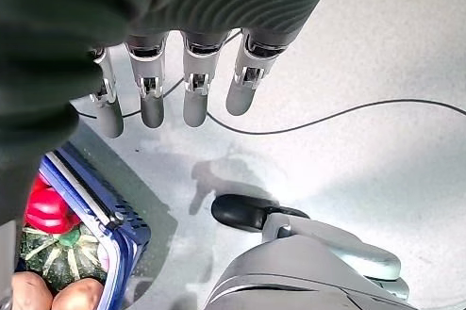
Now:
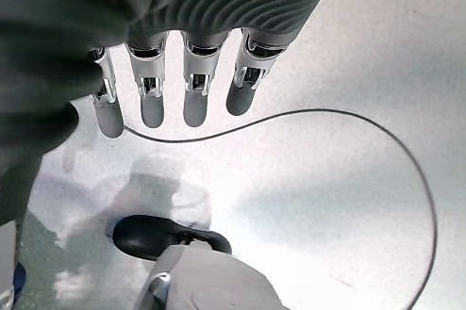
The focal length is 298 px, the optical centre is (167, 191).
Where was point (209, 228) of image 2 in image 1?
[293, 206]
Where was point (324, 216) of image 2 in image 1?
[405, 197]
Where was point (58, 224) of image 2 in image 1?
[169, 199]
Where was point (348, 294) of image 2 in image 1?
[427, 270]
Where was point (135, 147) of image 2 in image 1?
[229, 139]
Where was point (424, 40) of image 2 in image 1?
out of view
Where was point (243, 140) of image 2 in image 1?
[326, 130]
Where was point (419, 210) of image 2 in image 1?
out of view
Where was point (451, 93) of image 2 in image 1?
out of view
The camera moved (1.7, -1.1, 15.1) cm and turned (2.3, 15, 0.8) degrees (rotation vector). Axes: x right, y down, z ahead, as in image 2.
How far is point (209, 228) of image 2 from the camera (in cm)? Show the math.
Match in image 1: (293, 206)
Lens distortion: small
Corrected for the turn = (293, 206) rotated by (-2.3, -15, -0.8) degrees = (209, 215)
Shift in y = 215 - 228 = -13 px
Pixels from centre = 215 - 191 = 24 px
Depth = (focal length * move down - pixels from centre * move ahead) / shift = (298 * (-1.1) - 24 * 15.1) / (-13) = (-327.8 - 362.4) / (-13) = -690.2 / (-13) = 53.1 cm
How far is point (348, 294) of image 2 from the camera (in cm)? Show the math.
Match in image 1: (427, 270)
Lens distortion: small
Corrected for the turn = (427, 270) rotated by (-2.3, -15, -0.8) degrees = (316, 266)
Shift in x = 316 - 348 = -32 px
Pixels from centre = 316 - 167 = 149 px
Depth = (focal length * move right - pixels from centre * move ahead) / shift = (298 * 1.7 - 149 * 15.1) / (-32) = (506.6 - 2249.9) / (-32) = -1743.3 / (-32) = 54.5 cm
